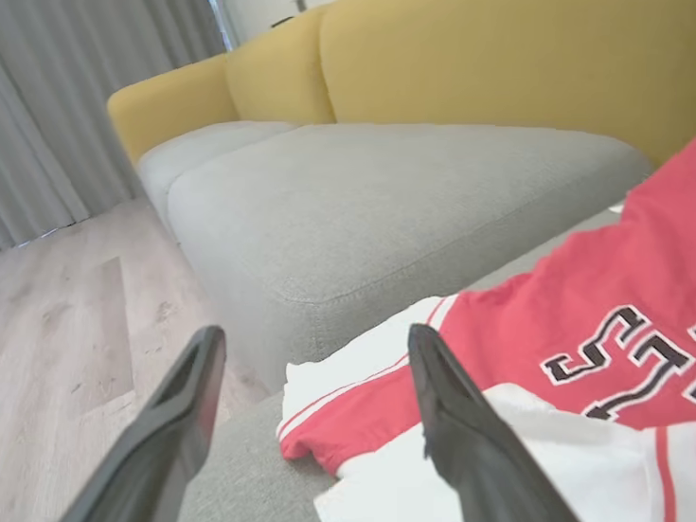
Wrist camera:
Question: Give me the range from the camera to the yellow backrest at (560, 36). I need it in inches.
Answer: About 29.4in

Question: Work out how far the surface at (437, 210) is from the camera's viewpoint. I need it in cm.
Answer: About 56.2cm

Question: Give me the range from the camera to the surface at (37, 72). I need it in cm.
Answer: About 281.1cm

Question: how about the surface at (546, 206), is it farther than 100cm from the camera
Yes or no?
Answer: No

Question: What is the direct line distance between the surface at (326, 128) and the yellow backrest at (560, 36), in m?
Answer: About 0.642m

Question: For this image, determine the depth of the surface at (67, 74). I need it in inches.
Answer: About 113.9in

